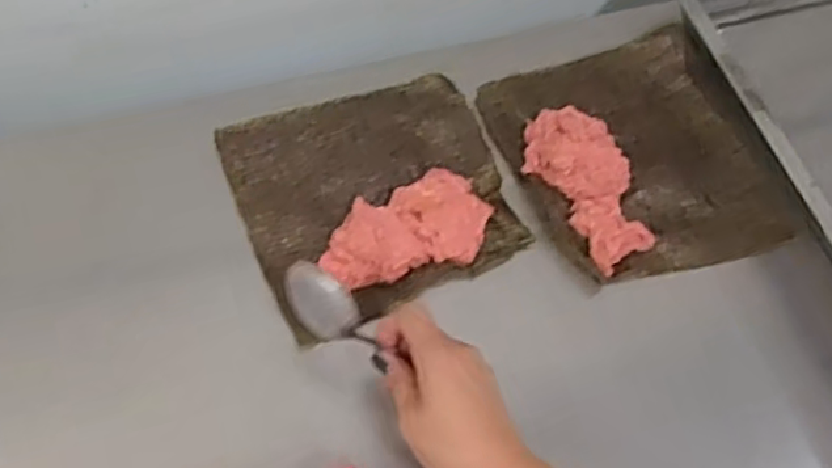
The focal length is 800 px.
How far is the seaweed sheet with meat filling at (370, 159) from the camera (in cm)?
60.5
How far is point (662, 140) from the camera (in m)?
0.615
